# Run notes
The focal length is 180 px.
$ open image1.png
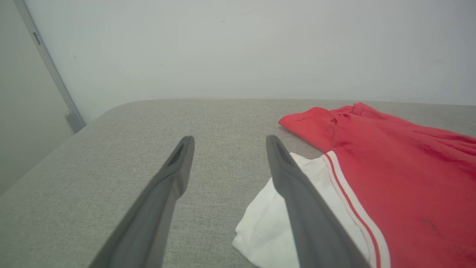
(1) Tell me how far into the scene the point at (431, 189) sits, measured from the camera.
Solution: Measured from the camera, the point at (431, 189) is 0.20 m away.
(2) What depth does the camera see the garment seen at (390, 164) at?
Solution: Along the camera's viewing axis, the garment seen at (390, 164) is 0.22 m out.
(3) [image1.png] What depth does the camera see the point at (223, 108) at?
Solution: The point at (223, 108) sits 0.41 m from the camera.
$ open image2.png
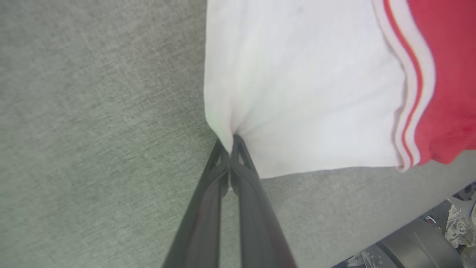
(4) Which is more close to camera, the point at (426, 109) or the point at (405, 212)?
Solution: In the depth comparison of the point at (426, 109) and the point at (405, 212), the closer one is the point at (426, 109).
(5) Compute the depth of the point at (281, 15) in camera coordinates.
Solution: Seen from the camera, the point at (281, 15) lies at a depth of 0.09 m.
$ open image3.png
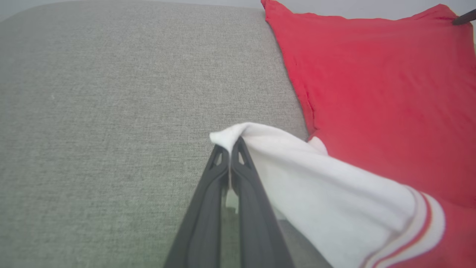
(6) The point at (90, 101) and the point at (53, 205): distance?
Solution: The distance of the point at (90, 101) from the point at (53, 205) is about 0.08 m.
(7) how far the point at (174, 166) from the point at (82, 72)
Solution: Measured in 3D, the distance from the point at (174, 166) to the point at (82, 72) is 0.14 m.
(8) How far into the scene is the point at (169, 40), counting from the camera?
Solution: Measured from the camera, the point at (169, 40) is 0.21 m away.
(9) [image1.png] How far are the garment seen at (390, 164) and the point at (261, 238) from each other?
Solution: Between the garment seen at (390, 164) and the point at (261, 238), the distance is 0.18 m.
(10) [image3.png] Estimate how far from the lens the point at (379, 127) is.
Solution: Seen from the camera, the point at (379, 127) lies at a depth of 0.16 m.
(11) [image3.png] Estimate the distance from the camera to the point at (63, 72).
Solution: The point at (63, 72) lies at roughly 0.17 m from the camera.
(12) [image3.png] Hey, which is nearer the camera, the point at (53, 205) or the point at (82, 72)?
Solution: Checking the point at (53, 205) against the point at (82, 72), the one with less depth is the point at (53, 205).
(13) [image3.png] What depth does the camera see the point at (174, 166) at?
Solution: The image puts the point at (174, 166) at a depth of 0.13 m.
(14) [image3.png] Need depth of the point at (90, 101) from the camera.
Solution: The z-distance from the camera to the point at (90, 101) is 0.15 m.
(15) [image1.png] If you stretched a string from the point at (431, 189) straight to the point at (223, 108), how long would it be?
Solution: The Euclidean distance from the point at (431, 189) to the point at (223, 108) measures 0.35 m.
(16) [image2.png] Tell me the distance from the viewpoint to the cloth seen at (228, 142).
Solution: The depth of the cloth seen at (228, 142) is 0.09 m.
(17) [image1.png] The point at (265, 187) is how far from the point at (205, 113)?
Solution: The estimated distance from the point at (265, 187) to the point at (205, 113) is 0.23 m.
